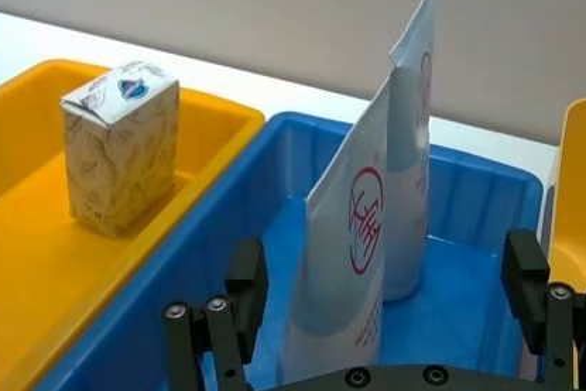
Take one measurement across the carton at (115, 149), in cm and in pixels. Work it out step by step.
Actual size ≈ 6.3 cm
Edges: (65, 149), (175, 149)
Apparent size = 175 - 65 = 110 px
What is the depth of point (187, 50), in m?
0.563
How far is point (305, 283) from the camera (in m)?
0.162
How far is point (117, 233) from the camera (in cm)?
33.2
